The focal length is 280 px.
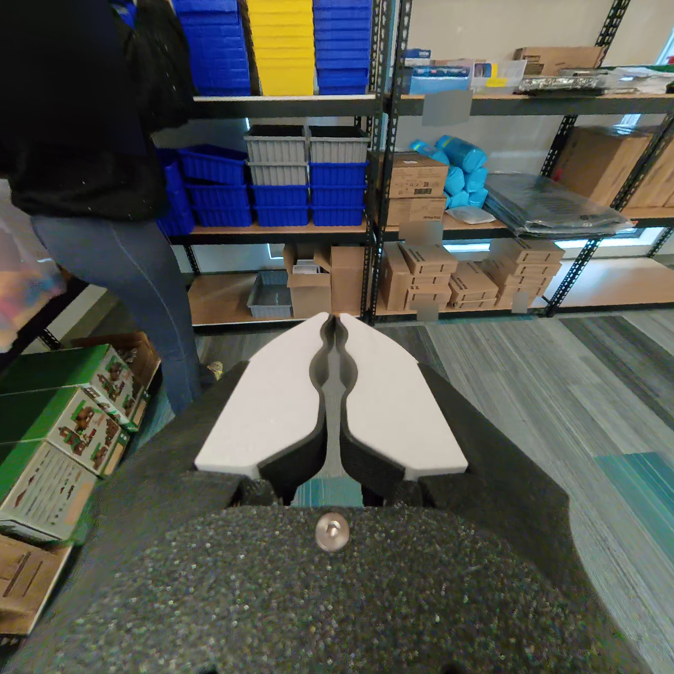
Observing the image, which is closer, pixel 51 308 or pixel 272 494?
pixel 272 494

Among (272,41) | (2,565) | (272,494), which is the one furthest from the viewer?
(272,41)

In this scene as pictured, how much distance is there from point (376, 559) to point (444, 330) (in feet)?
6.285

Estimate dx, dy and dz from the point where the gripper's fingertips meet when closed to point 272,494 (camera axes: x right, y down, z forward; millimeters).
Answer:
(-12, 42, -86)

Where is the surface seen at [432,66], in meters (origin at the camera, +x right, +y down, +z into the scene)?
(0.357, -1.014, 1.060)

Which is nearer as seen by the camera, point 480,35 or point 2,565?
point 2,565

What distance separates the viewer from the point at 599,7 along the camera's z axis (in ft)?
4.524

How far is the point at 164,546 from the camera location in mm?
47

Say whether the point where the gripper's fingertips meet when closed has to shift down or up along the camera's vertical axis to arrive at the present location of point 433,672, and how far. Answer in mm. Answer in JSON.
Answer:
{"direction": "down", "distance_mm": 52}

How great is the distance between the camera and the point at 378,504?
98.9 cm

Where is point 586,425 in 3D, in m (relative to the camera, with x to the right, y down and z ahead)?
(1.172, 0.415, 1.329)

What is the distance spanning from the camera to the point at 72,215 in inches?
25.56

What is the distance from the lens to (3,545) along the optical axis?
28.72 inches

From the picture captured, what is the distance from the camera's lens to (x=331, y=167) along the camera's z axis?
1.276 m

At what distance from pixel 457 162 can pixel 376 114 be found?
0.626m

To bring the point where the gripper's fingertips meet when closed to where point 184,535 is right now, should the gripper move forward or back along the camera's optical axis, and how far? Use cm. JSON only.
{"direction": "back", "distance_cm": 9.5}

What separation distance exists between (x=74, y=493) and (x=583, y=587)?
1306 millimetres

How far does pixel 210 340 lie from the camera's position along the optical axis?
1.763m

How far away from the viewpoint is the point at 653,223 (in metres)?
1.505

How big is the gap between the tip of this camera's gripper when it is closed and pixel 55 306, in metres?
1.173

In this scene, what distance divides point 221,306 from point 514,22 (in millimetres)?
2194

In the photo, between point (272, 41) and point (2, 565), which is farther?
point (272, 41)

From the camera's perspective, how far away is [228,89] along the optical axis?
3.428ft

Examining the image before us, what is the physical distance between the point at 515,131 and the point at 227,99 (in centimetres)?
170.6

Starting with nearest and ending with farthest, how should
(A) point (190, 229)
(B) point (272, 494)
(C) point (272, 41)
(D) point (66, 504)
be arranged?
(B) point (272, 494) < (D) point (66, 504) < (C) point (272, 41) < (A) point (190, 229)

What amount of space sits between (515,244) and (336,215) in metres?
1.104

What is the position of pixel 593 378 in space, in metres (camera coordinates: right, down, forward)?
(1.390, 0.226, 1.535)
